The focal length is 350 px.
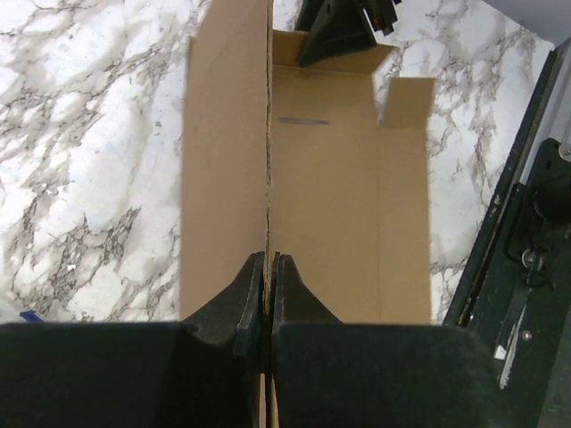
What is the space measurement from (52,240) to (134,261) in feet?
0.28

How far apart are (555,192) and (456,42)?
0.26 meters

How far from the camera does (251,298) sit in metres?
0.10

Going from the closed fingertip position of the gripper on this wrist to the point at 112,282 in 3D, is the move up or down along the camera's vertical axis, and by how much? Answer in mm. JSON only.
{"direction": "down", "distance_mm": 49}

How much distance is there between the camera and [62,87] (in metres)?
0.40

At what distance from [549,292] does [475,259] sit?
0.360ft

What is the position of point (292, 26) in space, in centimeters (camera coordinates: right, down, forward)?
(0.5, -26.3, 47.6)

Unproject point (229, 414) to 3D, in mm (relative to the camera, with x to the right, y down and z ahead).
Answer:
(-11, 38, 67)

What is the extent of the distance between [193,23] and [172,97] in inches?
4.36

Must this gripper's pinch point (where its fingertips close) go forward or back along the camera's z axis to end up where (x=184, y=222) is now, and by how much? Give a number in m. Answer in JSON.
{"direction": "forward", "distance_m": 0.237}

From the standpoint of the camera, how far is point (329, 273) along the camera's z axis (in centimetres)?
36.5

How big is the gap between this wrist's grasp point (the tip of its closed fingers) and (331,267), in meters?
0.23

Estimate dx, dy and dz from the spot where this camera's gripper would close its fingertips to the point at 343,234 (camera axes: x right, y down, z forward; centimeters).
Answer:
(6.6, -0.2, 22.4)

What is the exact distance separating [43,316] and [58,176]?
0.491ft

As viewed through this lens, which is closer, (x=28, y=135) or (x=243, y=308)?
(x=243, y=308)

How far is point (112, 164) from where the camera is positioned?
1.292 feet

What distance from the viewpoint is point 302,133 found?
1.239ft

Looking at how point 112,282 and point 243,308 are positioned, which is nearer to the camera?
point 243,308

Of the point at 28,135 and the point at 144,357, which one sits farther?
the point at 28,135

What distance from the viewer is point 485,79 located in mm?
517

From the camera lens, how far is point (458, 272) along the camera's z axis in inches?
17.37

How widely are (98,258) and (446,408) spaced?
1.326 ft

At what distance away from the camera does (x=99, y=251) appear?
371 mm

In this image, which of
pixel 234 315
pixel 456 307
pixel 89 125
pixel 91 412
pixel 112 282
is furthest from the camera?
pixel 456 307

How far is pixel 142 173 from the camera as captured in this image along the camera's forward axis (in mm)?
397

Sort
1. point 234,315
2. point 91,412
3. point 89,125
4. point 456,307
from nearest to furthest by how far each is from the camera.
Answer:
point 91,412 → point 234,315 → point 89,125 → point 456,307

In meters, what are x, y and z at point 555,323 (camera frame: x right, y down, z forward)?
(0.345, 0.136, 0.447)
